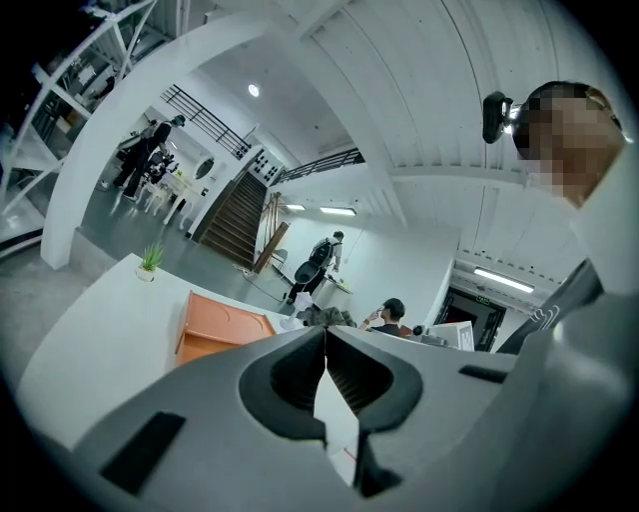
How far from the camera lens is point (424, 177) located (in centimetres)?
155.8

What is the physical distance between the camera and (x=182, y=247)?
69.85 inches

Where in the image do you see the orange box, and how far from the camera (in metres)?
[216, 325], 0.275 metres

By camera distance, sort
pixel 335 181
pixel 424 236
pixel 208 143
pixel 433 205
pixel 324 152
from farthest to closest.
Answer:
pixel 324 152 → pixel 208 143 → pixel 335 181 → pixel 424 236 → pixel 433 205

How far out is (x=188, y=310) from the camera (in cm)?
24.4

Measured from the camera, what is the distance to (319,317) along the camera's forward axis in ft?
5.680

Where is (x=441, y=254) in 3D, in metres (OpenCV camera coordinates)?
(2.012, 0.005, 2.122)

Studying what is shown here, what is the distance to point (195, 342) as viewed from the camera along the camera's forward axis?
23.1 cm

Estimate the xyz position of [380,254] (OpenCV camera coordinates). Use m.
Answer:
(1.172, 0.005, 2.833)

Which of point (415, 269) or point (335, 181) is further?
point (335, 181)

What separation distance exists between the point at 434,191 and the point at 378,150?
3.342ft

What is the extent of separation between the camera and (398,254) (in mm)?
2602

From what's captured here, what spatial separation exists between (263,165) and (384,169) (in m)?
7.509

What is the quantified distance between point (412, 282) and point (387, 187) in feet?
5.133

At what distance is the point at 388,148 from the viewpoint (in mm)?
1657

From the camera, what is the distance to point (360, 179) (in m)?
2.444

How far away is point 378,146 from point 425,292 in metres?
2.202

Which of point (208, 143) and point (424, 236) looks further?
point (208, 143)
